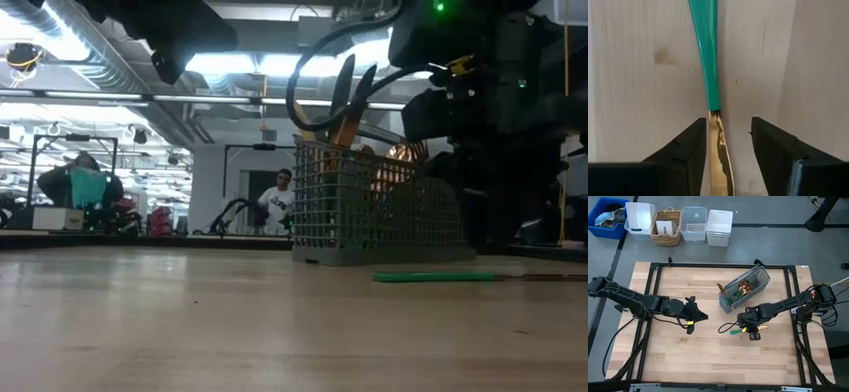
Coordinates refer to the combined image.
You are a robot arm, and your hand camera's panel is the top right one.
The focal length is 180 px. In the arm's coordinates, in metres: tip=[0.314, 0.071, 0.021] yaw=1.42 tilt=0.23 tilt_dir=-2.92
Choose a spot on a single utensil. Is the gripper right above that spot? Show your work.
Single utensil: pixel (708, 65)
Spot straight below the gripper: (729, 116)
Gap right in the image ≈ -0.015 m
Gap up in the image ≈ 0.039 m
Image right, in the arm's axes = (cos(yaw), sin(yaw)) = (cos(1.42), sin(1.42)) = (0.150, 0.989)
Image up, in the arm's axes = (-sin(yaw), cos(yaw)) = (-0.989, 0.150)
Move = gap right × image right + gap up × image up = -0.015 × (0.150, 0.989) + 0.039 × (-0.989, 0.150) = (-0.041, -0.009) m
Target = tip + move = (0.314, 0.071) + (-0.041, -0.009) = (0.273, 0.062) m
Distance to move = √((-0.041)² + (-0.009)²) = 0.042 m
Lined up (within 0.02 m)? 0.042 ≥ 0.02, so no
